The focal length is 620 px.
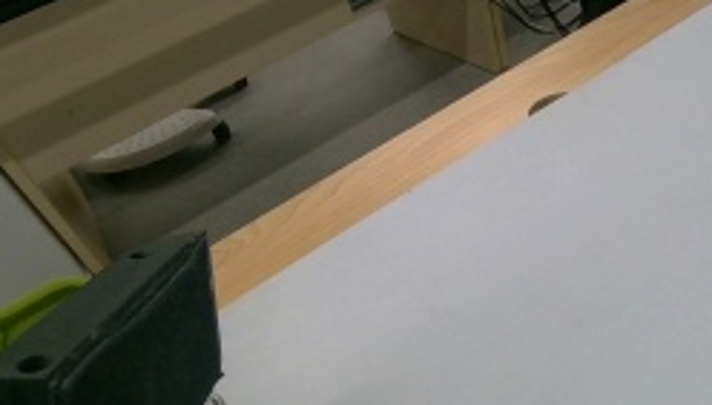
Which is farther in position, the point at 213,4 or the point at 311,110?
the point at 311,110

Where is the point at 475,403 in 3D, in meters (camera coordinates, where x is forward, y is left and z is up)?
(0.277, -0.055, -0.092)

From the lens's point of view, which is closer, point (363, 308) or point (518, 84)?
point (363, 308)

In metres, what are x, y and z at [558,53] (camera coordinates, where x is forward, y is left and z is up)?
(0.531, -0.178, 0.131)

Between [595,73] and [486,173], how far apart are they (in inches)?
6.53

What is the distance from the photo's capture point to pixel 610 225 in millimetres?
332

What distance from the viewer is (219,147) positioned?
1920 millimetres

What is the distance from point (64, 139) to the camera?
132.2cm

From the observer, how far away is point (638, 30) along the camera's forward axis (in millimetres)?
520

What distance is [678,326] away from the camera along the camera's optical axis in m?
0.27

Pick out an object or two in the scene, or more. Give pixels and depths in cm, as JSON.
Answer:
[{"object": "green phone", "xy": [30, 351], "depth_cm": 6.5}]

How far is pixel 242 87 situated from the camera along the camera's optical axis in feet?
7.18

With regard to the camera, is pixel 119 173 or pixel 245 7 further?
pixel 119 173

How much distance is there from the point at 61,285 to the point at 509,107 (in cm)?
36.5

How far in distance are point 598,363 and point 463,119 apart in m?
0.27

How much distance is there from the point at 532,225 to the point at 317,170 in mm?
1333

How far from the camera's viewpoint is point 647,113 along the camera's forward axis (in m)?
0.40

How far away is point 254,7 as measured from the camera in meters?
1.37
